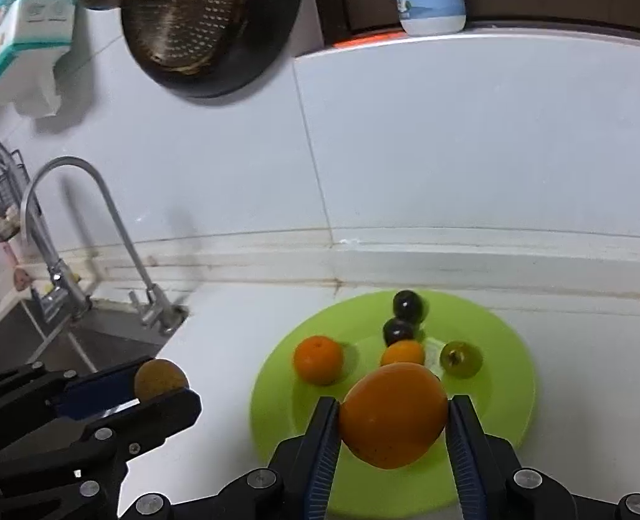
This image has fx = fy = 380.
The distance between the lens and pixel [202, 16] is two hundred eighty-two millimetres.
The depth at the smooth orange citrus fruit seen at [393, 416] is ninety-seven millimetres.
Along the camera's viewing axis, pixel [293, 345] is three hundred thirty millimetres out.
In the real scene, the smooth orange citrus fruit seen at [393, 416] and pixel [485, 28] are separated by three hundred twenty-four millimetres, point to point.
The camera is separated from pixel [128, 347] by four hundred fifty-nine millimetres.
The extra depth of pixel [485, 28] over pixel [619, 393] is sixty millimetres.
Comparing pixel [259, 421] with pixel [457, 421], the object at greater depth is pixel [259, 421].
